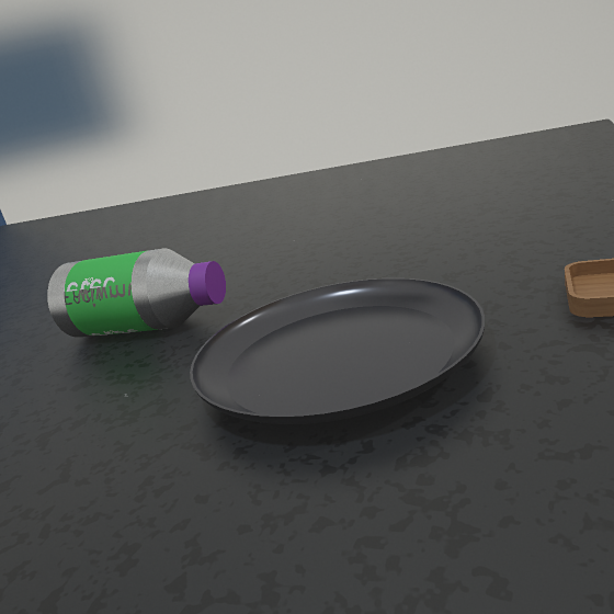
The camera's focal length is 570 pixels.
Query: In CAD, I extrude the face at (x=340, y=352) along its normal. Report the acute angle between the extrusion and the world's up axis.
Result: ~0°
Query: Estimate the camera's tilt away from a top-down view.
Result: ~69°
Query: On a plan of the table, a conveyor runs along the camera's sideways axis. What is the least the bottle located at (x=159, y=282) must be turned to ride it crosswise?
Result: ~69°
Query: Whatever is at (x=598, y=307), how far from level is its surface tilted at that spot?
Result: ~90°
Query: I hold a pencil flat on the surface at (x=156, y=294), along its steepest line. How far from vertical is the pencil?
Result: ~9°
